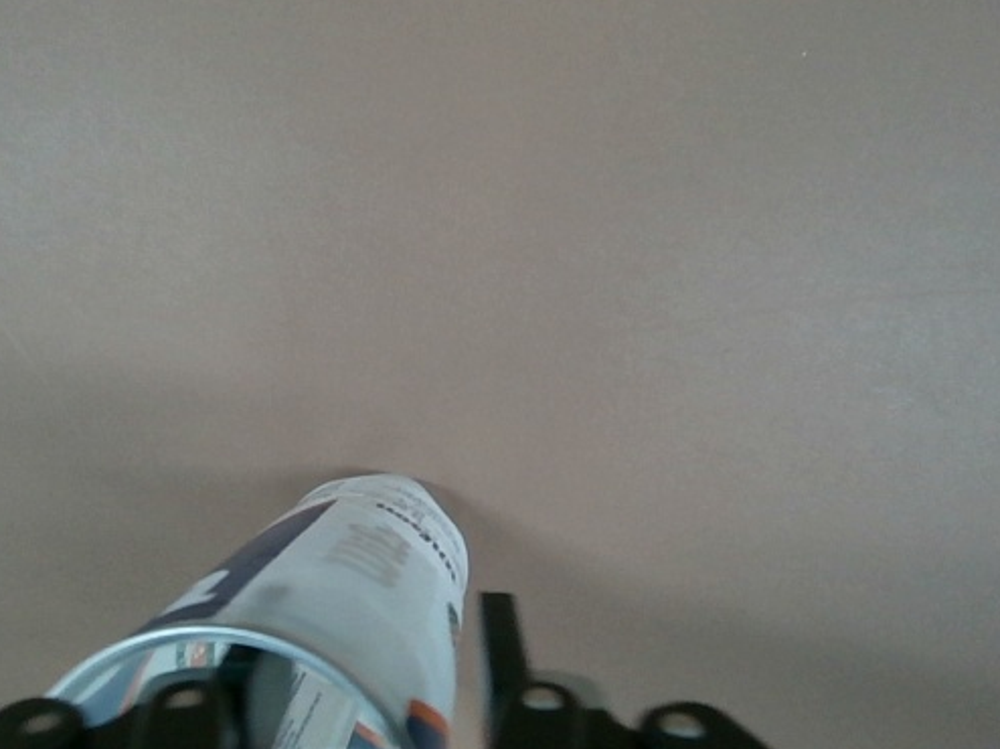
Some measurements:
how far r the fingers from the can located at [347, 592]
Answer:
2.4 cm.
